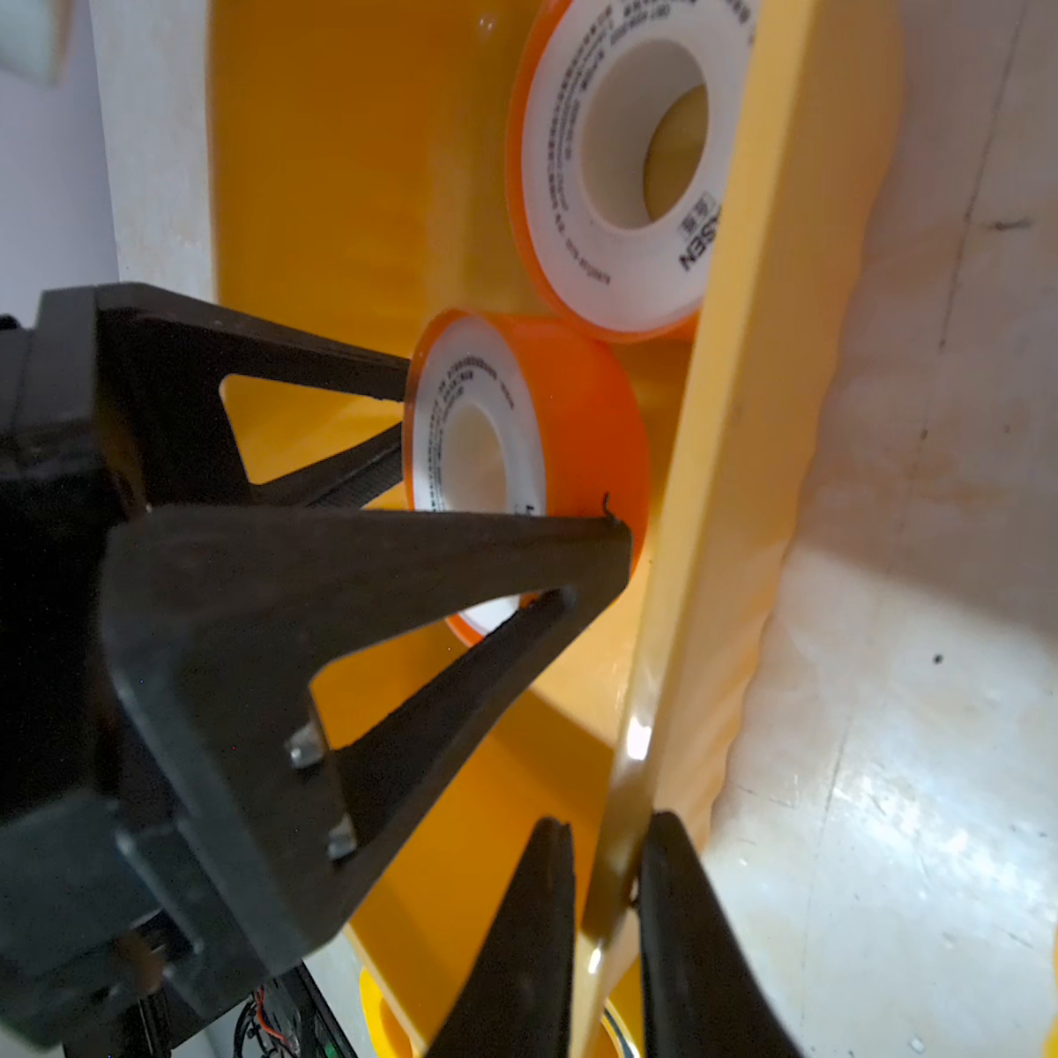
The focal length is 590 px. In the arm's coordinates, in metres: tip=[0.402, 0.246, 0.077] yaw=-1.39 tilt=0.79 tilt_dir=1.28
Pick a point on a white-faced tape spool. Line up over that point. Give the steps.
White-faced tape spool: pixel (615, 56)
Spot straight below the gripper: (609, 850)
Error right in the image ≈ -0.033 m
Error up in the image ≈ 0.135 m
Image right, in the arm's axes = (cos(yaw), sin(yaw)) = (cos(-1.39), sin(-1.39)) = (0.180, -0.984)
Image up, in the arm's axes = (-sin(yaw), cos(yaw)) = (0.984, 0.180)
Move = error right * image right + error up * image up = -0.033 * (0.180, -0.984) + 0.135 * (0.984, 0.180) = (0.127, 0.057) m
Goal = tip + move = (0.402, 0.246) + (0.127, 0.057) = (0.529, 0.303) m
Distance to move = sqrt(0.127^2 + 0.057^2) = 0.139 m
Already lined up (within 0.02 m)? 0.139 >= 0.02, so no
